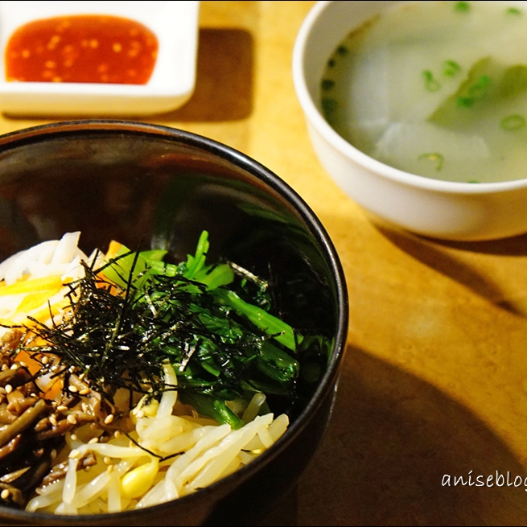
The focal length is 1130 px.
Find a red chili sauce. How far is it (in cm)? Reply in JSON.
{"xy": [83, 50], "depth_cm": 46.3}
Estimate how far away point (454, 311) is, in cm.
39.2
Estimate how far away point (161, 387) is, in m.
0.314
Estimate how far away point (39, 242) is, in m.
0.356
